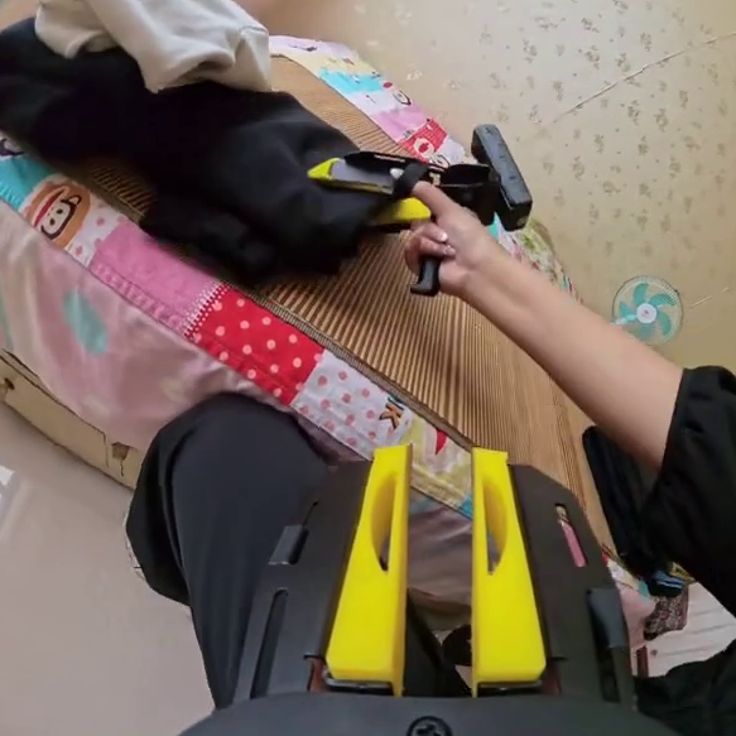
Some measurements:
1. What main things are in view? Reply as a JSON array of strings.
["bed", "brown mat", "patchwork sheet", "black clothing", "light-coloured clothing", "hand-held gripper", "person's arm", "fan"]
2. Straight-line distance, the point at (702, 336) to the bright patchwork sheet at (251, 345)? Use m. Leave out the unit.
2.832
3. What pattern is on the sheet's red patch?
The red patch has light polka dots.
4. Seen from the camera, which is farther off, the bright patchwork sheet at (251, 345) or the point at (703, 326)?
point at (703, 326)
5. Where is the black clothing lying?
On the bed's brown mat
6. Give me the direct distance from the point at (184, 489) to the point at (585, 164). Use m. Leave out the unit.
2.199
